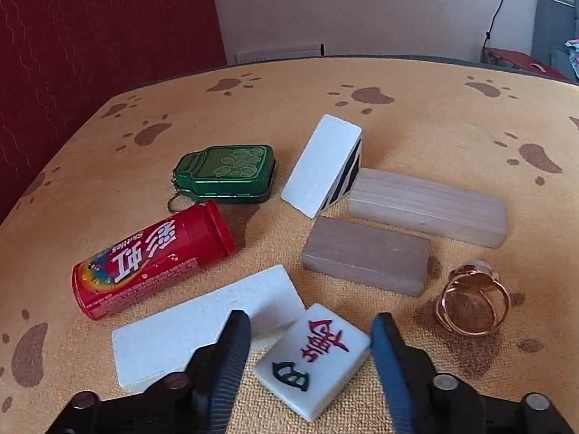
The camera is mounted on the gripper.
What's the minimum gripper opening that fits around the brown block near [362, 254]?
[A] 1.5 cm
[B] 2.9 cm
B
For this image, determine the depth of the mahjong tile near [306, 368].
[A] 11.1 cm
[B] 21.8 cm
A
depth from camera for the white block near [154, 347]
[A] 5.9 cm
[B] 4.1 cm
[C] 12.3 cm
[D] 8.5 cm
C
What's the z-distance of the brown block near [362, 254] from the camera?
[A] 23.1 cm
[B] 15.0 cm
B
